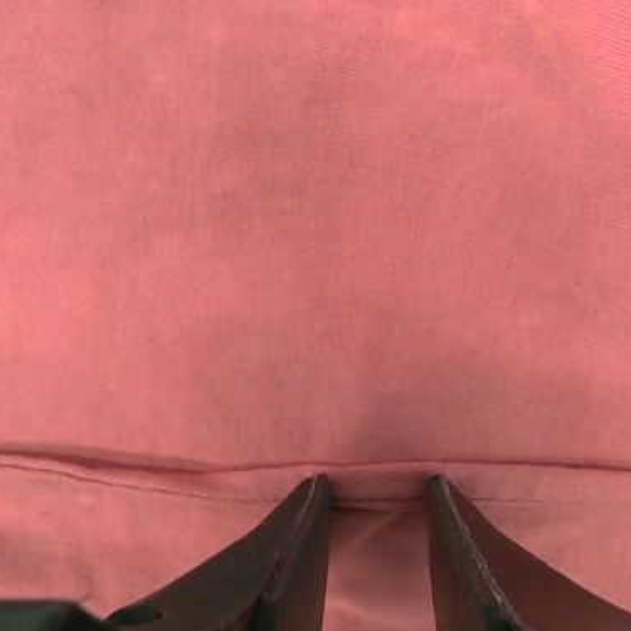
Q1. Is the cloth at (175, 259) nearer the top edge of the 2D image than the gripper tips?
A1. yes

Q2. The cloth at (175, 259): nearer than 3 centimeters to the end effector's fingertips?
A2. no

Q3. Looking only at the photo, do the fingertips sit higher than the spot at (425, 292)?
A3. no

